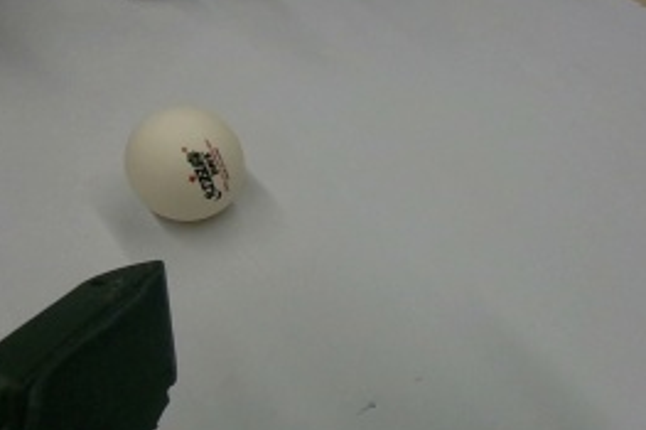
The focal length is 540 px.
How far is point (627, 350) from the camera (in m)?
0.19
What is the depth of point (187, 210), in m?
0.18
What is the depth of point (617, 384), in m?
0.18
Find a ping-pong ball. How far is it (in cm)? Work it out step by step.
Position in the image: (185, 158)
Endpoints: (126, 163), (244, 163)
Size in pixels = 244 - 126 = 118 px
Real size: about 3.8 cm
Distance from the camera = focal length * real size / size in pixels = 540 * 3.8 / 118 = 17.4 cm
